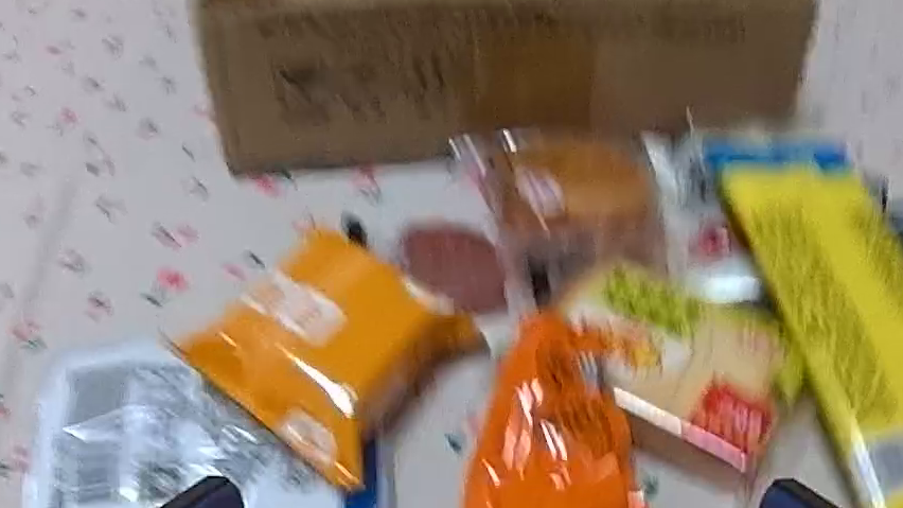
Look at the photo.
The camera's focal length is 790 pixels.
### In image coordinates, must the silver packet at [131, 435] move up or down to reach the long yellow pack at [863, 318]?
up

### If the robot picked up the pale cracker pack at [683, 366], would it need to carry it left or right to reach the long yellow pack at [863, 318]?
right

### which direction does the silver packet at [131, 435] need to be dragged to reach the long yellow pack at [863, 318], right or left?
right

### Is the small orange pack at [322, 345] broader than 1in? Reply YES or NO.
YES

### Pretend the robot grabs the small orange pack at [322, 345] and brings it to the long yellow pack at [863, 318]. Does the gripper carry it left or right in the frame?
right

### To place the small orange pack at [322, 345] at the silver packet at [131, 435], would a person move it down or up in the picture?
down

